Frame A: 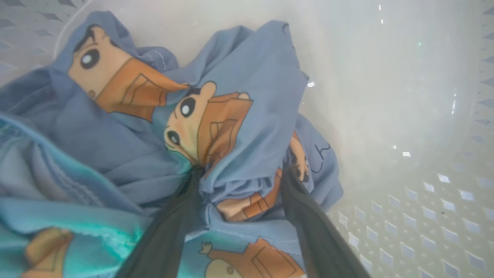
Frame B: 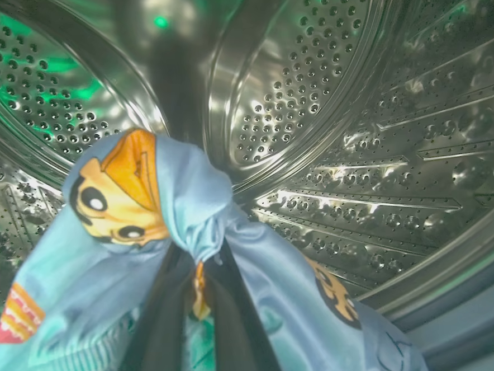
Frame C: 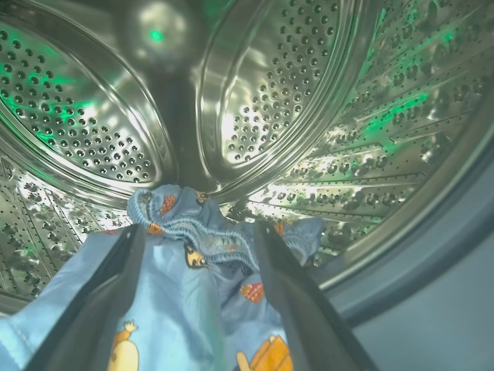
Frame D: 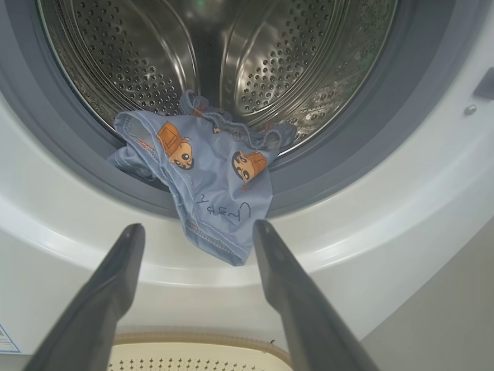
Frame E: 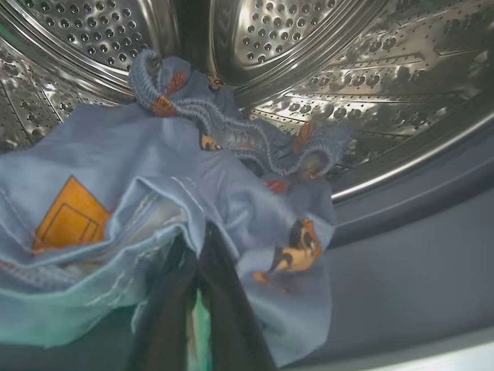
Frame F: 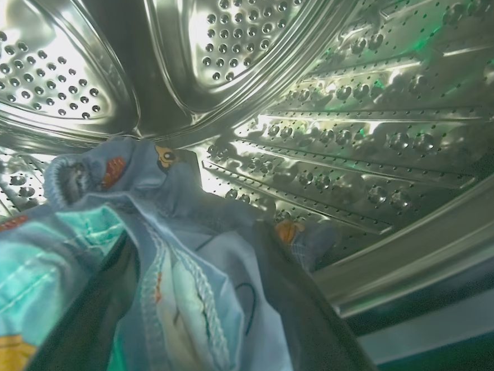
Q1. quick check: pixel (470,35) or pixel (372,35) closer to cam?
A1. pixel (470,35)

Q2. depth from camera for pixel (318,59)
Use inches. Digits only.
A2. 12.0

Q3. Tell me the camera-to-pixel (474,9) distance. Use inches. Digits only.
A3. 7.5

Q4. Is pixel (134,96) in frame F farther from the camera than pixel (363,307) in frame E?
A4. yes

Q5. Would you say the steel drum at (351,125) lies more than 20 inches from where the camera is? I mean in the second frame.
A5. no

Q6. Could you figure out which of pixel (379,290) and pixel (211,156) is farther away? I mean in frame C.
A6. pixel (211,156)

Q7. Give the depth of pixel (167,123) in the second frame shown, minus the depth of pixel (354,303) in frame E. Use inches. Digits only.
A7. 8.1

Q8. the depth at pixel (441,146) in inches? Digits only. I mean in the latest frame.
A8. 7.9

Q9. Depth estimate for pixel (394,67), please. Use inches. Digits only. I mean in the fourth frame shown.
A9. 9.5

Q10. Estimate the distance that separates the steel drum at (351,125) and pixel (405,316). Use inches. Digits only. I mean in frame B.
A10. 10.5

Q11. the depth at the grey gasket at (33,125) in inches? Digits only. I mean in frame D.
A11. 6.8

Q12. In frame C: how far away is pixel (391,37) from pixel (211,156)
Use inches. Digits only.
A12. 10.6

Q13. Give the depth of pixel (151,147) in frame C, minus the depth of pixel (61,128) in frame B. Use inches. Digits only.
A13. 2.5

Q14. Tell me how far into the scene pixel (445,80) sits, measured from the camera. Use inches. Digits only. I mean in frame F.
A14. 8.1

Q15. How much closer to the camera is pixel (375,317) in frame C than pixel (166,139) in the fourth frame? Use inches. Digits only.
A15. 2.8

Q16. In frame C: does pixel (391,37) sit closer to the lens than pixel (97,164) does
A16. yes

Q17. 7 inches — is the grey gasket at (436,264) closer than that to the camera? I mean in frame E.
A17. yes

